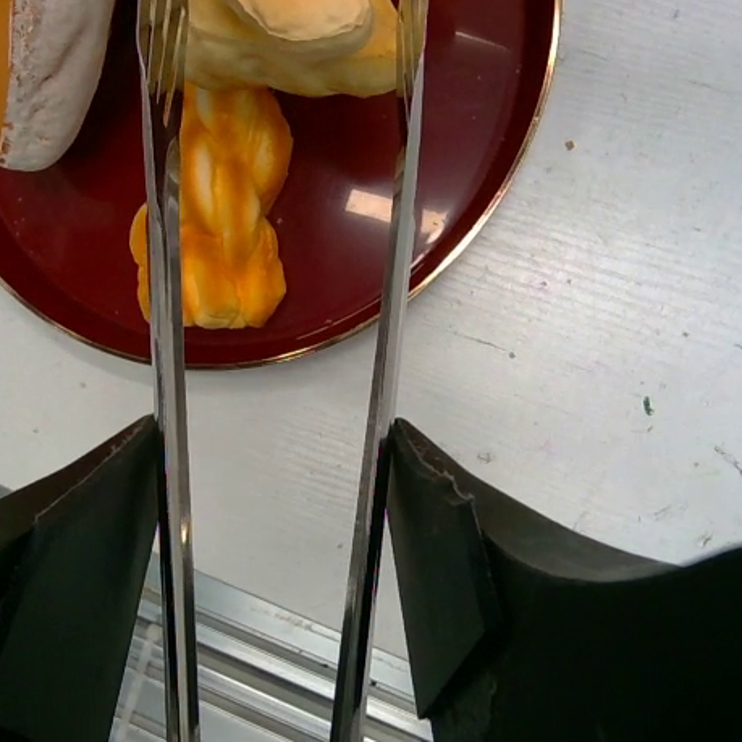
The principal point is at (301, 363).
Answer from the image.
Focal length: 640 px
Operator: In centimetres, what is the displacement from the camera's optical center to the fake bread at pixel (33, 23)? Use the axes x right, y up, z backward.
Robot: (-9.5, 12.0, -22.2)
